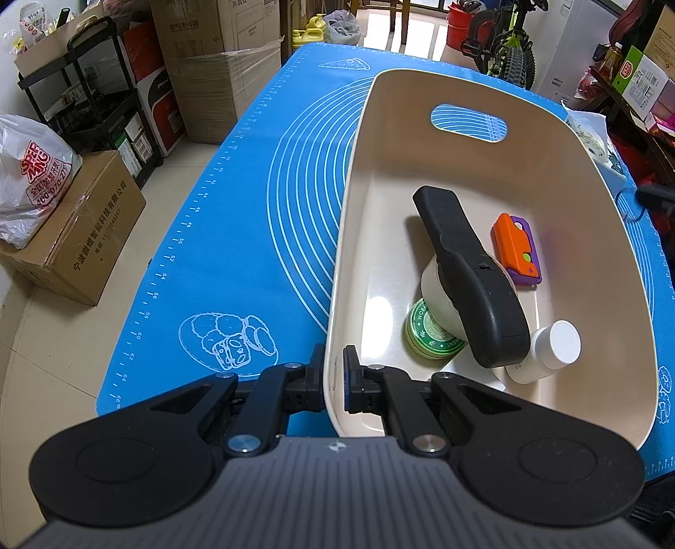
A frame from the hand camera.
How far off is the spot at pixel (270, 426) from whoever took this picture in inches?
=> approx. 2.5 inches
Give me the depth of the blue mat seen at (253, 203). I need it in inches.
=> approx. 11.8 inches
How far away from the viewer does the beige bin seen at (473, 106) sit in inches?
=> approx. 9.9 inches
Report the depth value at the spot at pixel (467, 31). I need it in inches.
=> approx. 56.2 inches
